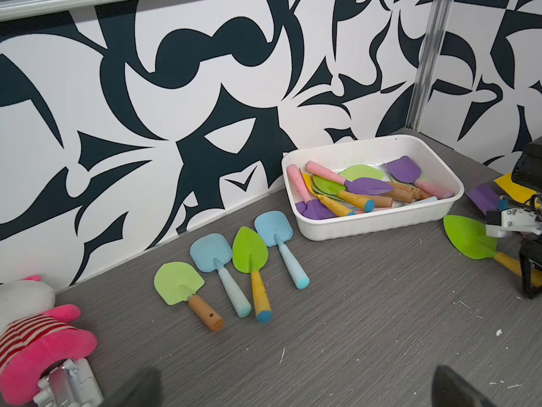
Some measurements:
1. Do you know how wide the white storage box at column 374, row 151 is? Use a full sentence.
The real-world width of the white storage box at column 374, row 151 is close to 35.6 centimetres.
2. Report the point-to-point distance between the pink plush toy at column 14, row 335 and the white storage box at column 374, row 151. Use a full sentence.
The distance separating the pink plush toy at column 14, row 335 and the white storage box at column 374, row 151 is roughly 75.2 centimetres.
3. Between the pink plush toy at column 14, row 335 and the white storage box at column 374, row 151, what's closest to the camera? Use a full sentence.
When the pink plush toy at column 14, row 335 and the white storage box at column 374, row 151 are compared by distance to the camera, the closer is the pink plush toy.
